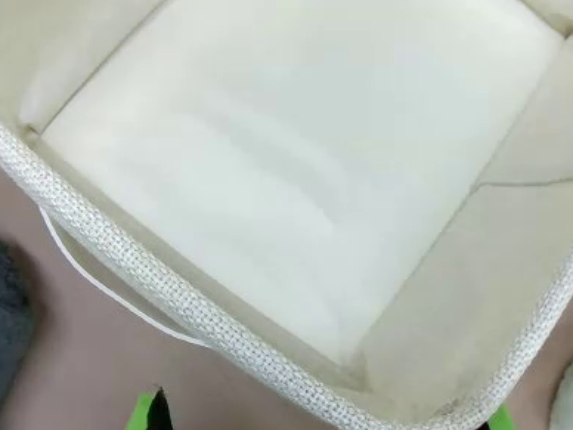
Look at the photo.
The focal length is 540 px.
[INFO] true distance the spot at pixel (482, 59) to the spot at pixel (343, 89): 88 mm
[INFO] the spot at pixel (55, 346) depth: 238 mm
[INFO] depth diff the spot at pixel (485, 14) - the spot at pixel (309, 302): 47 mm
